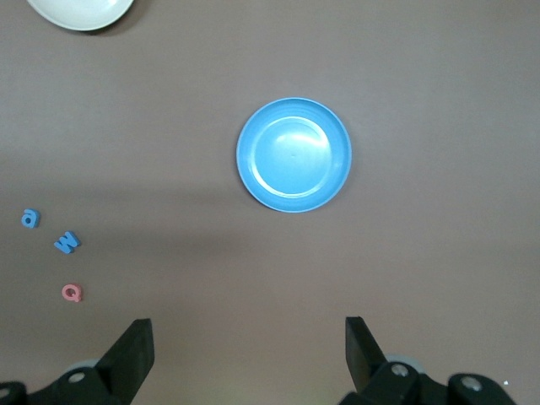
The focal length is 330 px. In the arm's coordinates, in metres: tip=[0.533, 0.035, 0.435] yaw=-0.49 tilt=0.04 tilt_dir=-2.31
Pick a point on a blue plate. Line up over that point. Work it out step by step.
Blue plate: pixel (294, 153)
Where the gripper would land: (265, 201)
Gap right in the image ≈ 0.052 m
Gap up in the image ≈ 0.083 m
Image right, in the arm's axes = (cos(yaw), sin(yaw)) = (cos(-0.49), sin(-0.49)) = (0.882, -0.471)
Image up, in the arm's axes = (-sin(yaw), cos(yaw)) = (0.471, 0.882)
Move = gap right * image right + gap up * image up = 0.052 * (0.882, -0.471) + 0.083 * (0.471, 0.882) = (0.085, 0.049) m
Goal = tip + move = (0.533, 0.035) + (0.085, 0.049) = (0.618, 0.084) m
Distance to move = sqrt(0.085^2 + 0.049^2) = 0.098 m
Lined up to begin with (within 0.02 m)? 0.098 >= 0.02, so no
